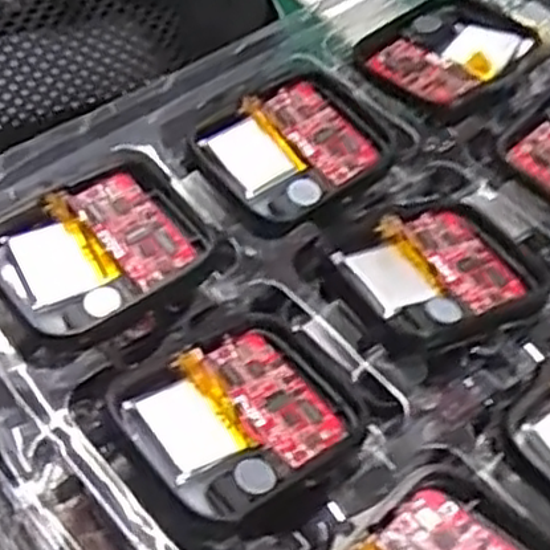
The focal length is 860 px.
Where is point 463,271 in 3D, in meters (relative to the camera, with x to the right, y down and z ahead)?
(0.041, -0.001, 0.188)

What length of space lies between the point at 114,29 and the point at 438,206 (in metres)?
0.159

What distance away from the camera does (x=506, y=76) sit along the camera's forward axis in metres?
0.223

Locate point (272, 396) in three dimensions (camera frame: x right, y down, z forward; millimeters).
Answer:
(-1, 24, 168)

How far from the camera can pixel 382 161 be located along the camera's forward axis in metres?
0.207

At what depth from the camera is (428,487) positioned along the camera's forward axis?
0.151 metres

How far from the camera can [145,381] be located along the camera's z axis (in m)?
0.164

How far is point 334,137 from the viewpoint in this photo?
8.32 inches

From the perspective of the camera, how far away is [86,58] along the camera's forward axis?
0.994 ft

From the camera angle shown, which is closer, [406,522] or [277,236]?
[406,522]

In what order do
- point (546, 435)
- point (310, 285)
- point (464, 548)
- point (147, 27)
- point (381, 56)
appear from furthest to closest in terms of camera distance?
point (147, 27)
point (381, 56)
point (310, 285)
point (546, 435)
point (464, 548)

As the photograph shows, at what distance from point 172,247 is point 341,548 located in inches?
2.87

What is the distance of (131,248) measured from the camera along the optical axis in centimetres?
18.1

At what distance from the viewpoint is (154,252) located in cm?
18.1

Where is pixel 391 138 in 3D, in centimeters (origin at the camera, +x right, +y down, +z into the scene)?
(2.8, -3.3, 20.9)

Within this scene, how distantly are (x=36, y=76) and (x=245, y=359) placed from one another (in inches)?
6.68

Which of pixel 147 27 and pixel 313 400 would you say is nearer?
pixel 313 400

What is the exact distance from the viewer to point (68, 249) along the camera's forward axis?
18.0 cm

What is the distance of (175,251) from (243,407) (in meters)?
0.038

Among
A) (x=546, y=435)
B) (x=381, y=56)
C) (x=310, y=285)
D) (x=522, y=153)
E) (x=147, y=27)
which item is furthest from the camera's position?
(x=147, y=27)

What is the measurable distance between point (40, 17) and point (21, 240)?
14.0 centimetres

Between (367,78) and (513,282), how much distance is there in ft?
0.245

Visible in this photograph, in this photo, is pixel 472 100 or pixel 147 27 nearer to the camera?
pixel 472 100
